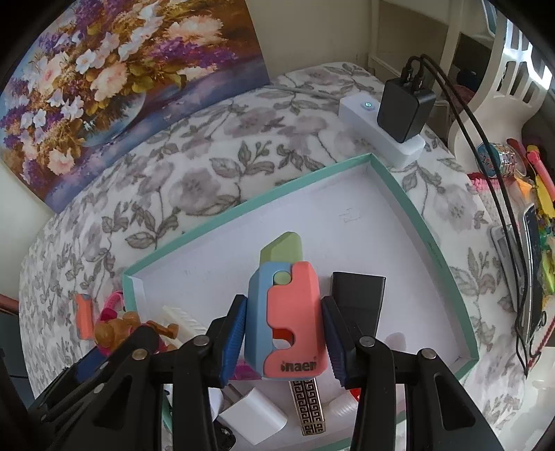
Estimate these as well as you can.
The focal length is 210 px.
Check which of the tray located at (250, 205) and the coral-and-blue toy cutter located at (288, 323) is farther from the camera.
The tray.
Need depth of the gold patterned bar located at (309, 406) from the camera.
13.1 centimetres.
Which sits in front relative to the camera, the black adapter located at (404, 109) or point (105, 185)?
The black adapter located at (404, 109).
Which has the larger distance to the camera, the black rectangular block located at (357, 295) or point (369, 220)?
Point (369, 220).
